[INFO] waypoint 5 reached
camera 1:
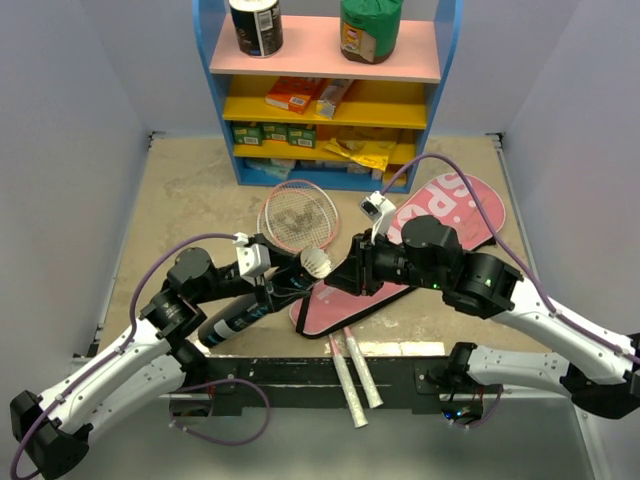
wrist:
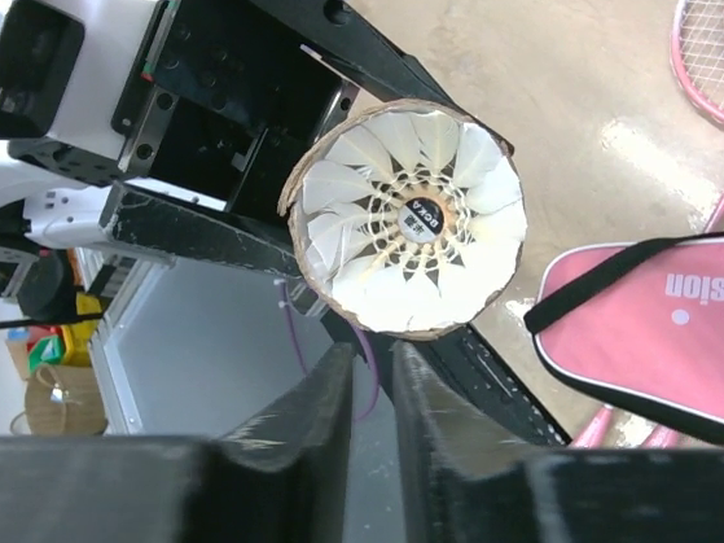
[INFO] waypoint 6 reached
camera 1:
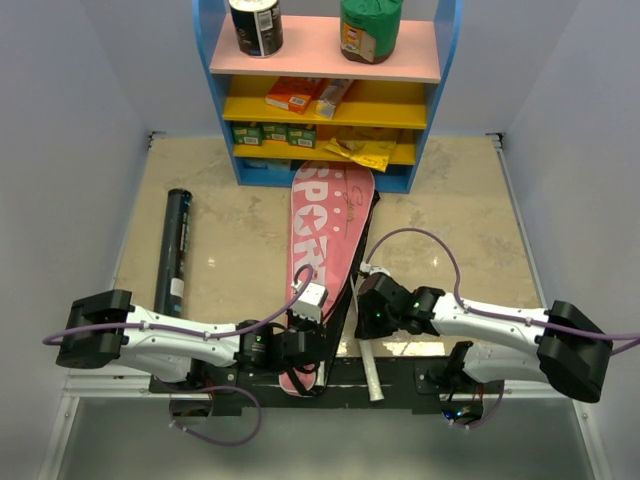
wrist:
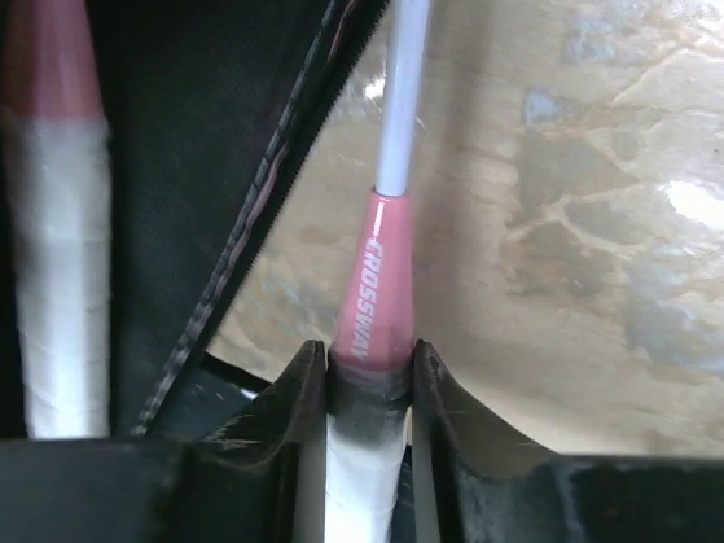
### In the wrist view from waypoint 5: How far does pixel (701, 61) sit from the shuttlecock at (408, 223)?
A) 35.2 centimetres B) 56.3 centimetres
A

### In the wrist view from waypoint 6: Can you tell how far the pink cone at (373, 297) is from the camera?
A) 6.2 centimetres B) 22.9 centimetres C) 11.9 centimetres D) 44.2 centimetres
C

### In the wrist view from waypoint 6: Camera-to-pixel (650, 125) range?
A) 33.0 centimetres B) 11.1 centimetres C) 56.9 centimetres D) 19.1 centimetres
B

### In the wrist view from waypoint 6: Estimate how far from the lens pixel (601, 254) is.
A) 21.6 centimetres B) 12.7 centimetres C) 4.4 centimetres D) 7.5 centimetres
B

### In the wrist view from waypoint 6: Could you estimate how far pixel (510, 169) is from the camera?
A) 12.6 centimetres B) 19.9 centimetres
A

